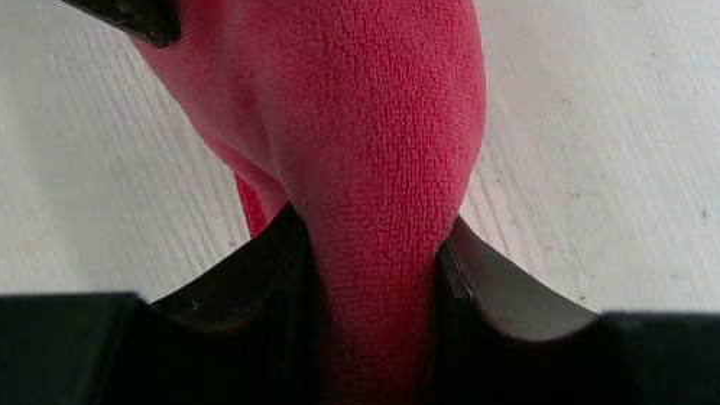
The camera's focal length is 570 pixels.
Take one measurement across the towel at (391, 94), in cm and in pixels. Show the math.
Actual size ~ 6.7 cm
Endpoints: (226, 161), (482, 58)
Size in pixels = sqrt((482 - 226)**2 + (161 - 58)**2) = 276 px
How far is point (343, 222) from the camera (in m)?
0.103
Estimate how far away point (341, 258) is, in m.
0.102
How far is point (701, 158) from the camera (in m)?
0.184
